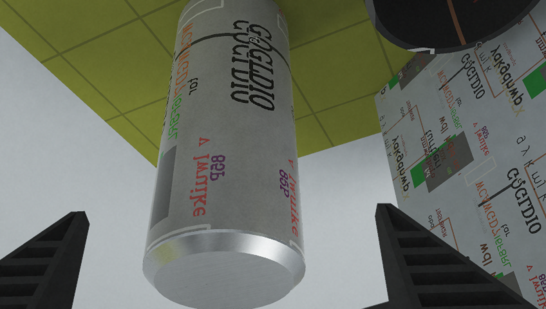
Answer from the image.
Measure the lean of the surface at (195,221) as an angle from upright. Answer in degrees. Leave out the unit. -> 0
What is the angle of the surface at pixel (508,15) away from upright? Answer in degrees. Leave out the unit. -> 2
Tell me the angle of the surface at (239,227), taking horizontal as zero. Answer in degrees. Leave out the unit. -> 88
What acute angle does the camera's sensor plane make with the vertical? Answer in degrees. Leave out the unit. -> 39
